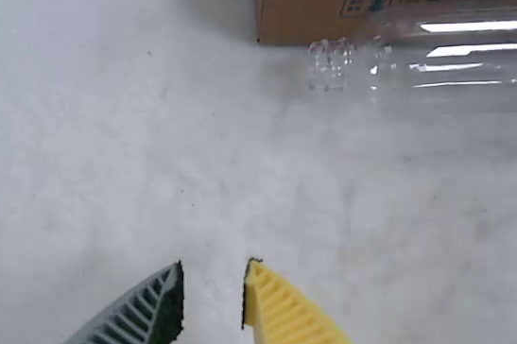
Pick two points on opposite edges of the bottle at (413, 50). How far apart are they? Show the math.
True span ≈ 4.1 cm
Edges: (412, 102), (414, 7)
Apparent span = √((414 − 412)² + (102 − 7)²) = 95 px
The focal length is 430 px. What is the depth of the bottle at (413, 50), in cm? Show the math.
Depth = focal length × true span ÷ apparent span = 430 × 4.1 ÷ 95 = 18.6 cm
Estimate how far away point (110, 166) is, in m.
0.181
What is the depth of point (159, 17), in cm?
21.4
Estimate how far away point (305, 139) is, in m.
0.186
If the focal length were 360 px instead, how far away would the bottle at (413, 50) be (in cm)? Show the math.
Depth = focal length × true span ÷ apparent span = 360 × 4.1 ÷ 95 = 15.5 cm
